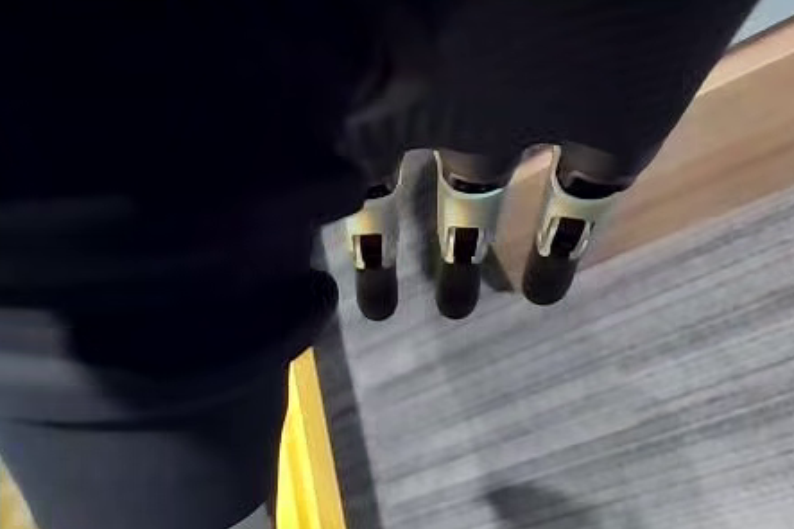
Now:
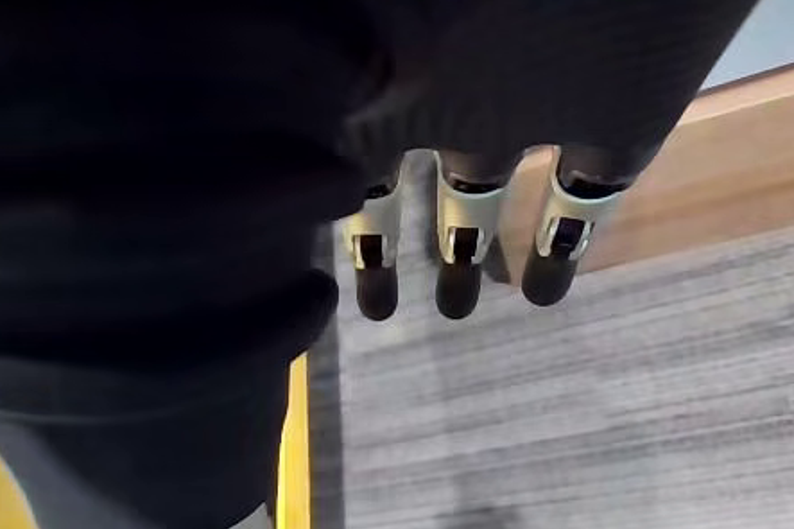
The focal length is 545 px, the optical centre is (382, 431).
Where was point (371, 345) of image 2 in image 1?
[386, 374]
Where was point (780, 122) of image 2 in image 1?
[767, 88]
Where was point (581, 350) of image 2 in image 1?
[598, 347]
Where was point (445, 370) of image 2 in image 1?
[463, 388]
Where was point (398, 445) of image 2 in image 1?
[428, 472]
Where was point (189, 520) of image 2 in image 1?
on the gripper
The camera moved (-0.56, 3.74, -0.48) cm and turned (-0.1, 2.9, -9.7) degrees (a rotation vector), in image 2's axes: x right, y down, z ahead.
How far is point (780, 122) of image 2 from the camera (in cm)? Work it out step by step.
Match in image 1: (767, 88)
Lens distortion: small
With the camera's turn undone = (767, 88) rotated by (0.1, -2.9, 9.7) degrees = (777, 164)
Disparity in y = 164 - 122 = 42 px
Pixels from centre = 164 - 431 = -267 px
Depth = (focal length × move down - pixels from centre × move ahead) / disparity = (545 × 3.74 - (-267) × (-0.48)) / 42 = (2038.3 - 128.16) / 42 = 1910.14 / 42 = 45.5 cm
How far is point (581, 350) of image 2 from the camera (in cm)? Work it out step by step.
Match in image 1: (598, 347)
Lens distortion: small
With the camera's turn undone = (598, 347) rotated by (0.1, -2.9, 9.7) degrees = (578, 382)
Disparity in y = 382 - 350 = 32 px
Pixels from centre = 382 - 431 = -49 px
Depth = (focal length × move down - pixels from centre × move ahead) / disparity = (545 × 3.74 - (-49) × (-0.48)) / 32 = (2038.3 - 23.52) / 32 = 2014.78 / 32 = 63.0 cm
